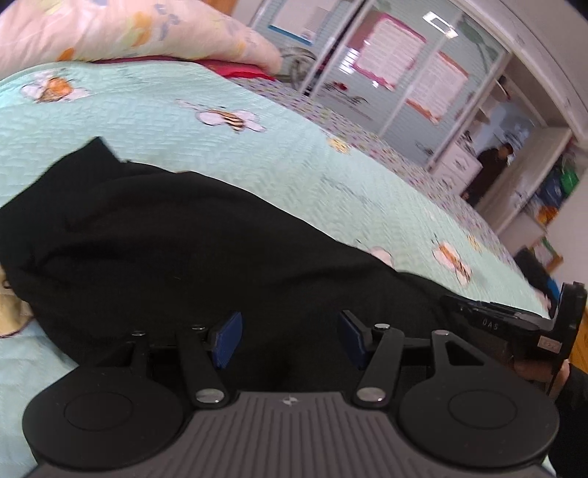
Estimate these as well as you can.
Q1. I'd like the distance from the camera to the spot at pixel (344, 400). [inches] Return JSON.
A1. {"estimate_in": 2.3}

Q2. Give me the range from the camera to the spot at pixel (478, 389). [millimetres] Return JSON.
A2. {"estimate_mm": 52}

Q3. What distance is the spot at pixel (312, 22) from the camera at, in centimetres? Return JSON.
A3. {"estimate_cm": 167.7}

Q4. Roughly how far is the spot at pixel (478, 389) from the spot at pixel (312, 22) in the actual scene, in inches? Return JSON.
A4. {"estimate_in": 99.2}

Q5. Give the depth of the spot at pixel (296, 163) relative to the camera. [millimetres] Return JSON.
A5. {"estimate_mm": 466}

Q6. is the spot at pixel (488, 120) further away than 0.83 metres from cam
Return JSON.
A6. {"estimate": true}

